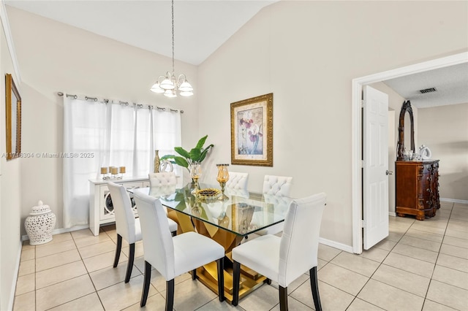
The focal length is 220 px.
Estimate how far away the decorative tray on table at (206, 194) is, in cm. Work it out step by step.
Endpoints: (194, 194), (221, 194)
Actual span ≈ 31.6 cm
Span in pixels = 221 − 194 = 27 px
Depth = focal length × actual span ÷ span in pixels = 220 × 31.6 ÷ 27 = 257.5 cm
